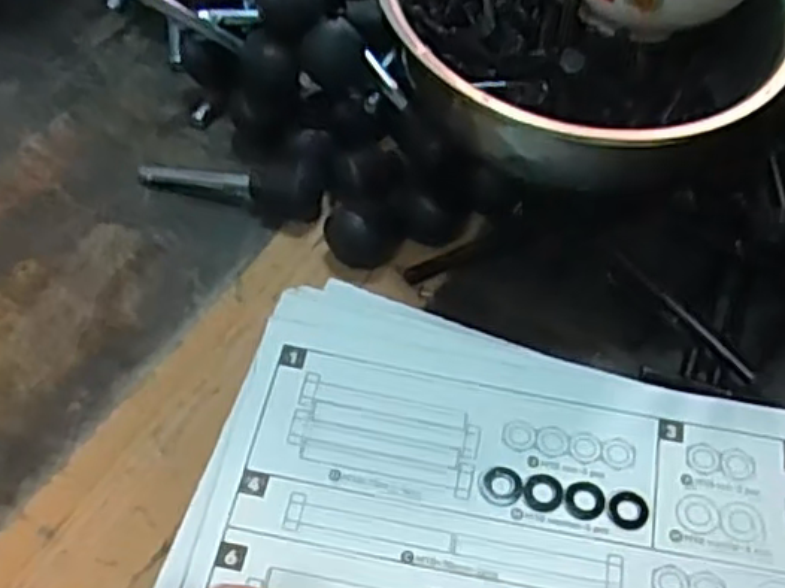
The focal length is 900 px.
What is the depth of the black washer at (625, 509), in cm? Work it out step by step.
Endpoints: (607, 512), (649, 512)
Physical span ≈ 2.0 cm
Apparent span = 649 − 607 = 42 px
Depth = focal length × physical span / apparent span = 900 × 2.0 / 42 = 42.9 cm
